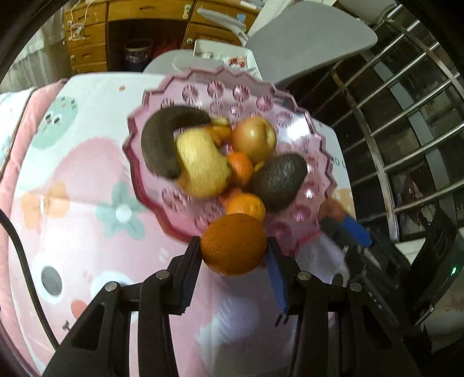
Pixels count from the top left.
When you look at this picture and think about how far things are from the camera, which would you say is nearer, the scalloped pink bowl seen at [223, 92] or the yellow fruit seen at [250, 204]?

The yellow fruit

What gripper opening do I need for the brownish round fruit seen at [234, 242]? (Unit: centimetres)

3.9 cm

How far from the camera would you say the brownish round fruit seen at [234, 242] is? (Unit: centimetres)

9.4 cm

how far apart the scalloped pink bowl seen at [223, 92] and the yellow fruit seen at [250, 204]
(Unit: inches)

7.3 in

